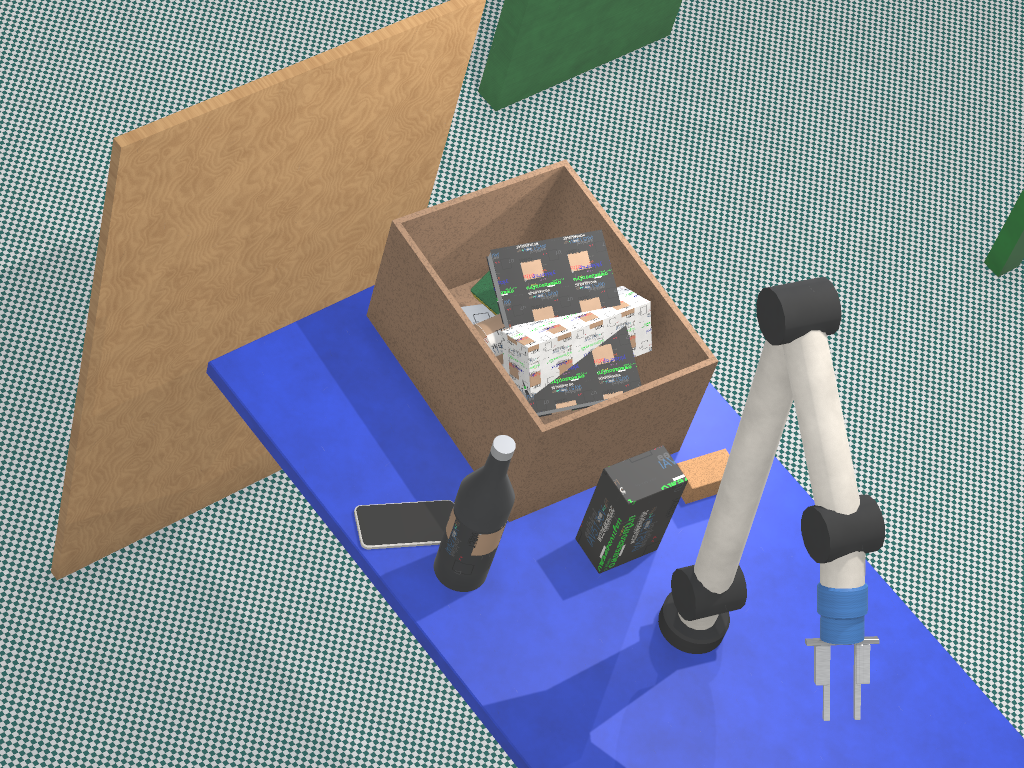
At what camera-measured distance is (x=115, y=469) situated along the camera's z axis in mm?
4703

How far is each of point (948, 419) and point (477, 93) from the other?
3.795 feet

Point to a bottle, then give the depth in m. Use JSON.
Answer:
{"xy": [477, 521], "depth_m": 3.783}

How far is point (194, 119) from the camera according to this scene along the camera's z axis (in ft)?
13.301

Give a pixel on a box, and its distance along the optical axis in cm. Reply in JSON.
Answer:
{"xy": [703, 475], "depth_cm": 407.5}

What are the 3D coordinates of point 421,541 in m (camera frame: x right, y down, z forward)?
(-0.126, 0.219, 3.944)

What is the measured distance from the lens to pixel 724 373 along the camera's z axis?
545.5 cm

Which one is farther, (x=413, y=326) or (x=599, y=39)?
(x=599, y=39)

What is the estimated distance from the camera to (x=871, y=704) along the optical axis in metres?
3.947

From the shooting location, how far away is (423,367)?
4071 millimetres

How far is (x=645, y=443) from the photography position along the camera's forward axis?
4054 millimetres

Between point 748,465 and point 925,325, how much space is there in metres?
2.046

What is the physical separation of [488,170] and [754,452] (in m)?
2.088

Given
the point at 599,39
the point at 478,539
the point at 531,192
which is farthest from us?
the point at 599,39

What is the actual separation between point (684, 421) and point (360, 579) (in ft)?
3.623

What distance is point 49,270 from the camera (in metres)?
5.267

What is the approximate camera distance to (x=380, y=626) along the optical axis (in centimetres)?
495.3

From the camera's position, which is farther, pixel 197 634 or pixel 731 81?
pixel 731 81

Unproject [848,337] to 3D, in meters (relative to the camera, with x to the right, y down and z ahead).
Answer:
(0.661, -0.091, 5.575)
